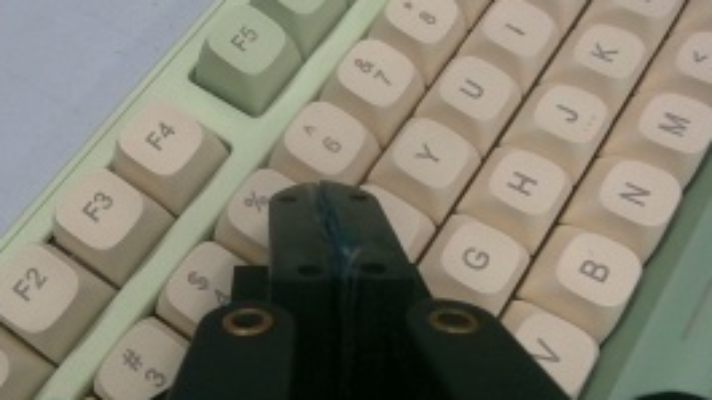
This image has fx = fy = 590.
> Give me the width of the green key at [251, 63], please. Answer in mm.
18
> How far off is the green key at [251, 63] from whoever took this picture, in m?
0.122
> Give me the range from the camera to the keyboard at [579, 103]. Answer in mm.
120
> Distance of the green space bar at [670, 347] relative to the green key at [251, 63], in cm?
9.7
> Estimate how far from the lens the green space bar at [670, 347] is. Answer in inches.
4.0
